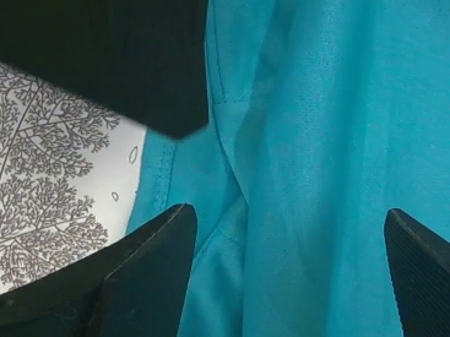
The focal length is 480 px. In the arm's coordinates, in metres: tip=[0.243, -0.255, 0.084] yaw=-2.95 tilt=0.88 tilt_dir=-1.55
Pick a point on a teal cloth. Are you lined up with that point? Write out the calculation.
Teal cloth: pixel (394, 68)
Where the gripper would land if it went straight down: (270, 205)
Gap right in the image ~ 0.053 m
Gap up in the image ~ 0.055 m
Image right, in the arm's axes = (cos(yaw), sin(yaw)) = (cos(-2.95), sin(-2.95)) = (-0.982, -0.190)
Image up, in the arm's axes = (-sin(yaw), cos(yaw)) = (0.190, -0.982)
Move = gap right * image right + gap up * image up = 0.053 * (-0.982, -0.190) + 0.055 * (0.190, -0.982) = (-0.042, -0.064) m
New position = tip + move = (0.243, -0.255) + (-0.042, -0.064) = (0.201, -0.319) m
Length of the move = sqrt((-0.042)**2 + (-0.064)**2) = 0.077 m
Lined up (within 0.02 m)? 0.077 >= 0.02, so no
